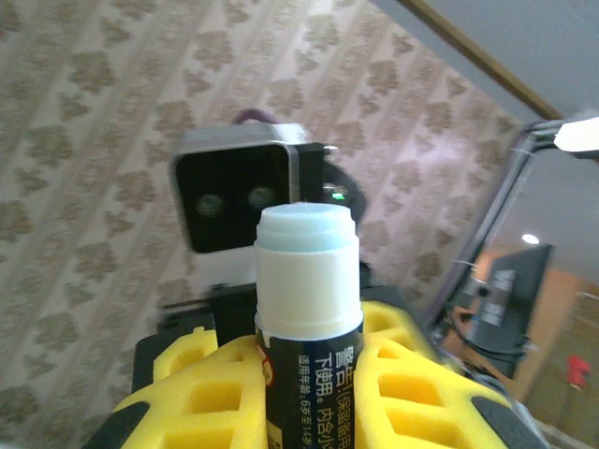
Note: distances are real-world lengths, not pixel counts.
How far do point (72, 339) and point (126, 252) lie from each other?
17.1cm

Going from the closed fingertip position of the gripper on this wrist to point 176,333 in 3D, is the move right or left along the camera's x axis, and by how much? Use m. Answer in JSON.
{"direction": "left", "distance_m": 0.047}

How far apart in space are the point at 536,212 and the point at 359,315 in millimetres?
3403

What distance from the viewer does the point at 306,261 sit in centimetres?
7.1

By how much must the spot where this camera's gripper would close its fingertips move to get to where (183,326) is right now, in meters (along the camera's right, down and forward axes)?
(-0.046, 0.004, 0.042)

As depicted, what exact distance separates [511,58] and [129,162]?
7.981ft

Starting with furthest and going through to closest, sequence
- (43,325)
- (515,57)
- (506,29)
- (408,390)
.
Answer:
1. (515,57)
2. (506,29)
3. (43,325)
4. (408,390)

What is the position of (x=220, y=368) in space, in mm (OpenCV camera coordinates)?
(-17, 30, 76)

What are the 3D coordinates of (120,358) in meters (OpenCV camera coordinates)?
(-0.317, 0.233, 0.629)

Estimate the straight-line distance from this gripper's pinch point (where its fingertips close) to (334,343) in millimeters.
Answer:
24

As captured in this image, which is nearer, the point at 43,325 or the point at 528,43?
the point at 43,325

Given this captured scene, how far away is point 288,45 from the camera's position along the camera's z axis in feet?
2.101

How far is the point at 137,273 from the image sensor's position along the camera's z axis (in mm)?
622

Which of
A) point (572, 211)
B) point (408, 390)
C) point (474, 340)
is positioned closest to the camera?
point (408, 390)

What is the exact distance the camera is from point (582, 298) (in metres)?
3.089

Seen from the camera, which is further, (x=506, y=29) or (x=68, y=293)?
(x=506, y=29)

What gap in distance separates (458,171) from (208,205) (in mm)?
718

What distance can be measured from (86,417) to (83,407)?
20 millimetres

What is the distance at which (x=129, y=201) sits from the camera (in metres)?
0.607

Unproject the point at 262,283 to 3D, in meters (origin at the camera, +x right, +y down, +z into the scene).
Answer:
(-0.008, 0.012, 0.076)

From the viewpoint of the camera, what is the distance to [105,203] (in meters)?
0.598

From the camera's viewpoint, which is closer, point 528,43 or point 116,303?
point 116,303

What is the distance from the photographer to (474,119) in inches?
29.27

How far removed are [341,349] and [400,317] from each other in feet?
0.207

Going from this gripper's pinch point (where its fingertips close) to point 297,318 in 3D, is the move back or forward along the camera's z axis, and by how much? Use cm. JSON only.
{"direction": "back", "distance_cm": 2.2}

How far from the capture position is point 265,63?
634 mm

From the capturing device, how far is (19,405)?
599 millimetres
